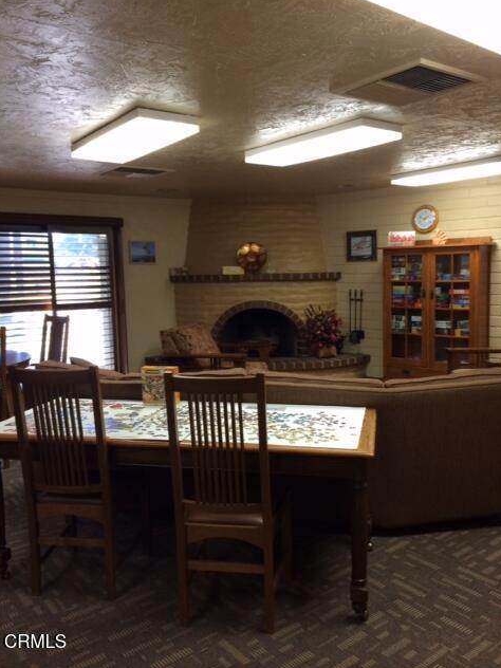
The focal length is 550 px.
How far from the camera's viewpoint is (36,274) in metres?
5.93

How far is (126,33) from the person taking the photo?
199cm

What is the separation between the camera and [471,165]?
4650mm

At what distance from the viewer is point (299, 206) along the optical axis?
22.3 feet

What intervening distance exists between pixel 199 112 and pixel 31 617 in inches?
102

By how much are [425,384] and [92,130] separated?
243cm

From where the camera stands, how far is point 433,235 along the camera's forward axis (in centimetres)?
607

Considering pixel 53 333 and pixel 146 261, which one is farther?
pixel 146 261

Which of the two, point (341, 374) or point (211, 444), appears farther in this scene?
point (341, 374)

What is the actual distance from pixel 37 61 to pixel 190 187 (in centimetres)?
361

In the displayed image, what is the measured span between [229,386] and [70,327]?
15.2 feet

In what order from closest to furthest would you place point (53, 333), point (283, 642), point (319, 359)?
1. point (283, 642)
2. point (53, 333)
3. point (319, 359)

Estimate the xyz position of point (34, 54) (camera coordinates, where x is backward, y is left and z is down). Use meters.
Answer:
(-2.17, 0.86, -1.11)

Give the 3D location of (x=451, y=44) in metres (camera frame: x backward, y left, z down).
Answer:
(-2.12, -0.78, -1.12)

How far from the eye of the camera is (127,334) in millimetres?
6667

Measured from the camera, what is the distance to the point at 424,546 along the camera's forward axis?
9.45 feet

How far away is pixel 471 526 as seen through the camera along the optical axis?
10.2 ft

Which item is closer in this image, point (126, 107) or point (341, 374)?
point (126, 107)

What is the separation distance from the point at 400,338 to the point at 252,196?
240cm

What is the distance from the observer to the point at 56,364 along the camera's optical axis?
137 inches

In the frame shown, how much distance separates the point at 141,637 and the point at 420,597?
48.1 inches

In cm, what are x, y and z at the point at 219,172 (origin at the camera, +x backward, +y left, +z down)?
(-490, 28, -144)

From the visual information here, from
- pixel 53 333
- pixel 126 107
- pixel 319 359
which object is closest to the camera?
pixel 126 107
